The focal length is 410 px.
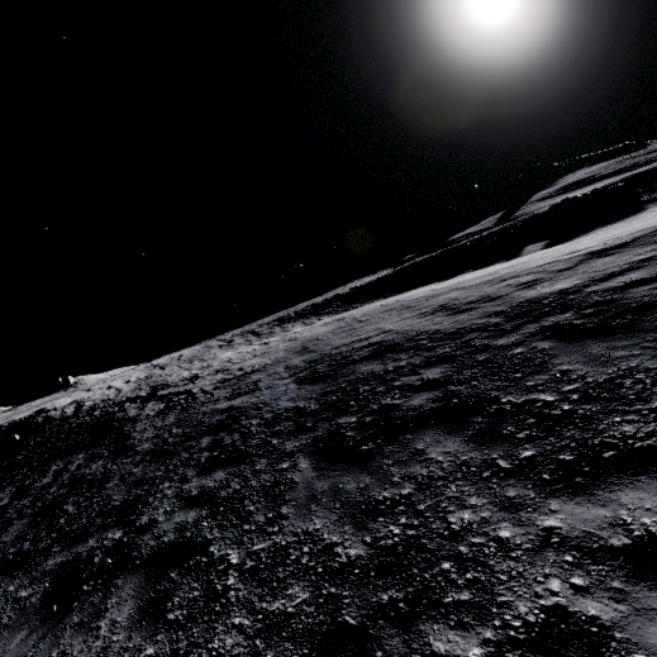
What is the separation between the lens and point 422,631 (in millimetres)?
2998

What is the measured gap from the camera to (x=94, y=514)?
25.5 ft

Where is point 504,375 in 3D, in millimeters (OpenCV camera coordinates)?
(2571, 680, 6024)

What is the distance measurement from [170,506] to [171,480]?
1.11 meters

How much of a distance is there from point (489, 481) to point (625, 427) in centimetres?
139

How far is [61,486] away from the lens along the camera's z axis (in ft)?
34.0

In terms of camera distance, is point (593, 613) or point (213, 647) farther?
point (213, 647)

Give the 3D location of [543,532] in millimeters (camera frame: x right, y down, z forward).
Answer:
(1688, 1597, 3308)

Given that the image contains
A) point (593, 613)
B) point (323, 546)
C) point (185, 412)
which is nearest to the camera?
point (593, 613)

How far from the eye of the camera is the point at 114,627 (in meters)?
4.52

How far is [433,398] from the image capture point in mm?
6292

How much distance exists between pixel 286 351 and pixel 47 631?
1140cm

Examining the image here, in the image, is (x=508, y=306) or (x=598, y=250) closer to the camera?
(x=508, y=306)

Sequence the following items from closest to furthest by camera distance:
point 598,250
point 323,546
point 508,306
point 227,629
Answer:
point 227,629 < point 323,546 < point 508,306 < point 598,250

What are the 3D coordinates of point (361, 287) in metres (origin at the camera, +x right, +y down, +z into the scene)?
(2.32, -2.93, 29.03)

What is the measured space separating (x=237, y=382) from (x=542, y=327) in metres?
9.52

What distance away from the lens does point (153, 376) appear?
22418 millimetres

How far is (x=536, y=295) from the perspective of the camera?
29.2 ft

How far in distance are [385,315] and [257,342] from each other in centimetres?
1078

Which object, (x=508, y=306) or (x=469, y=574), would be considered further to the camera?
(x=508, y=306)

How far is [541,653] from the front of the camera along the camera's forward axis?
2544mm

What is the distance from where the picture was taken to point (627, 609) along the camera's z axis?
8.40ft

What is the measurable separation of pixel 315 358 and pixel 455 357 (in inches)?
213
